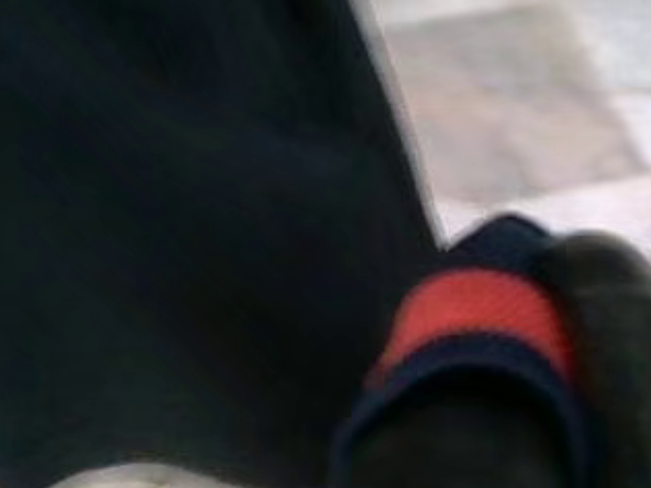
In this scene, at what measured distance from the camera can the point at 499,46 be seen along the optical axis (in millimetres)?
927

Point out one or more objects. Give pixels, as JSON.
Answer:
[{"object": "red band", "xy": [466, 323]}]

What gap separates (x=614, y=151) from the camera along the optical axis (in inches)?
32.67

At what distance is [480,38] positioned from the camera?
940mm

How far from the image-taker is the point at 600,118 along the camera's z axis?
0.852m

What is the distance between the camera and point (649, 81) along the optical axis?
0.858 metres

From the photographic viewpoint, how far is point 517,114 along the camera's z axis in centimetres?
87.9
